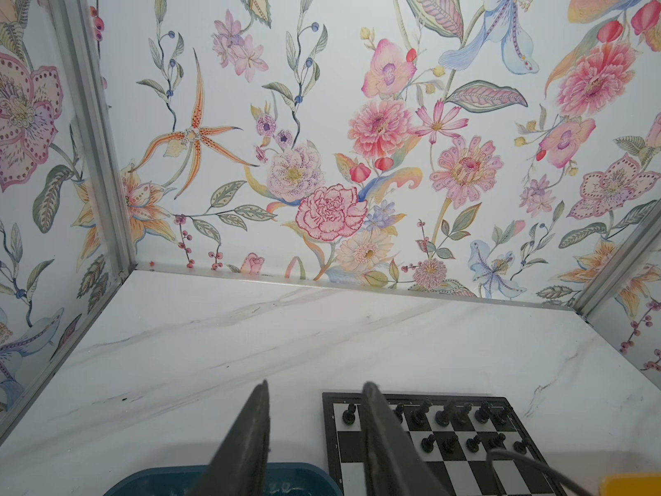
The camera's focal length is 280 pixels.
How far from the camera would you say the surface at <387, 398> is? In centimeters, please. About 44.7 cm.
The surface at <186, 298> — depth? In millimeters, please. About 546 mm.
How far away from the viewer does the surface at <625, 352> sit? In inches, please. About 29.4 in.
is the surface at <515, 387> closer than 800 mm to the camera Yes.
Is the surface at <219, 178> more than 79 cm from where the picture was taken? No.
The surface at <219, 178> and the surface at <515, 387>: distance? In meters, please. About 0.681 m.
